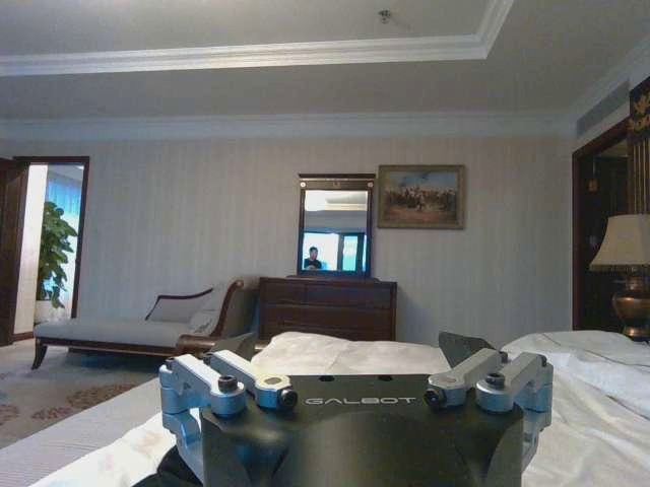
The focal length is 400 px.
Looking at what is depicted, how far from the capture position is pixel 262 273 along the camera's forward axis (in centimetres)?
386.4

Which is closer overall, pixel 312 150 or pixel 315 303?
pixel 315 303

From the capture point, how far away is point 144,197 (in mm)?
4084

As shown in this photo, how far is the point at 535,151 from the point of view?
11.872ft

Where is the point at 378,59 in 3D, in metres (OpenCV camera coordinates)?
(0.375, -1.355, 2.855)

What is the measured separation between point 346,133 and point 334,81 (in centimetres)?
70.5

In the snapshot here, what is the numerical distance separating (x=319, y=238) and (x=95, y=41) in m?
2.35

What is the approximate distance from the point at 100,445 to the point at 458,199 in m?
3.35

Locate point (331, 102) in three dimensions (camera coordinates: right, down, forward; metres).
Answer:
(0.051, -1.314, 3.609)

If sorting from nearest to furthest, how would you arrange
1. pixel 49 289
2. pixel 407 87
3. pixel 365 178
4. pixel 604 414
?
pixel 604 414 → pixel 407 87 → pixel 365 178 → pixel 49 289

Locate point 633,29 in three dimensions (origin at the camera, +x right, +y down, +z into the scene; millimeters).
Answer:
(1902, -1352, 2462)

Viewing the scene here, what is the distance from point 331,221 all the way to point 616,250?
2236mm

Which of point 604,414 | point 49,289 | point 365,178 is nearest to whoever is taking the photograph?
point 604,414

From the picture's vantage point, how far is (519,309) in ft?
11.57

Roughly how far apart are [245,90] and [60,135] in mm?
2314

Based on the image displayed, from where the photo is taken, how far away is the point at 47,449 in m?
0.98

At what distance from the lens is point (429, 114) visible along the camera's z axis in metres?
3.75

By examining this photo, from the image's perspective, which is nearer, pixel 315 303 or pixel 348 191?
pixel 315 303

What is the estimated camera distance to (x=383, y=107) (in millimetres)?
3645

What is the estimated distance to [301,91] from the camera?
11.171 feet

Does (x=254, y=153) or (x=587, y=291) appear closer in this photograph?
(x=587, y=291)

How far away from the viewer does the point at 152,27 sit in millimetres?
2752

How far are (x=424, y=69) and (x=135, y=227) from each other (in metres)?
3.10
